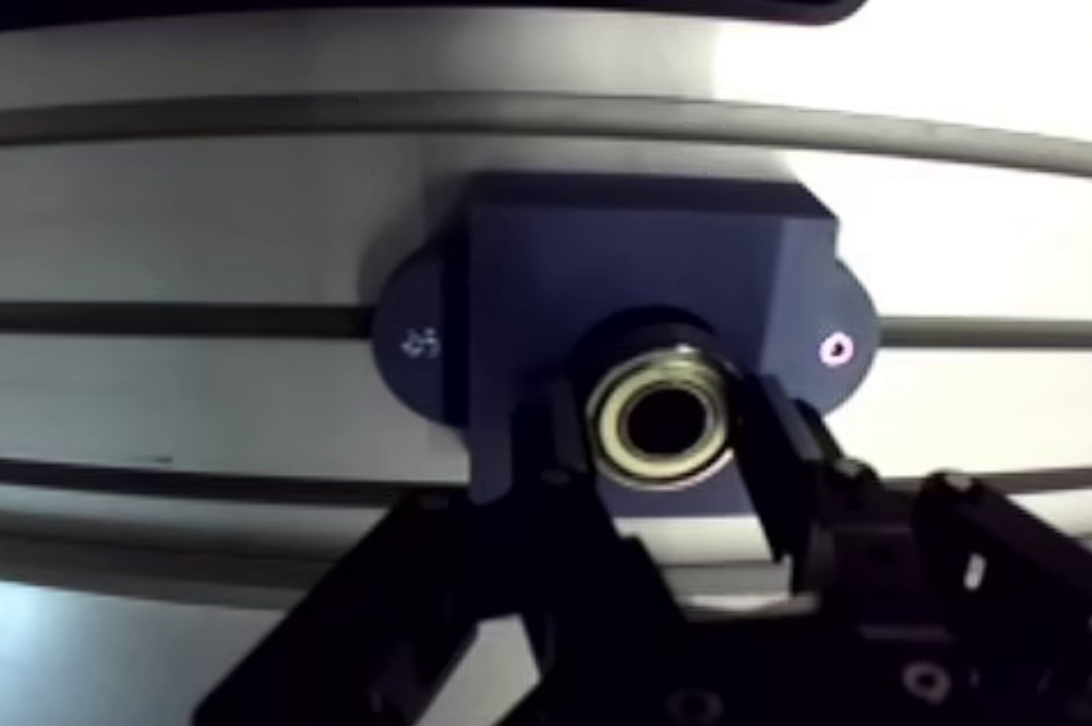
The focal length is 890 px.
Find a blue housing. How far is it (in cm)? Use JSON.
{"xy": [550, 265], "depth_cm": 17.3}
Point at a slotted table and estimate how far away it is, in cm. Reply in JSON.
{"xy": [1079, 230], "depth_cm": 19.5}
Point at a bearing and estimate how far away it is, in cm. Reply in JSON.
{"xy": [665, 412], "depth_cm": 17.5}
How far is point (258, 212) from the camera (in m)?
0.192
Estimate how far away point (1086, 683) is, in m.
0.092
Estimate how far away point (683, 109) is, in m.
0.186
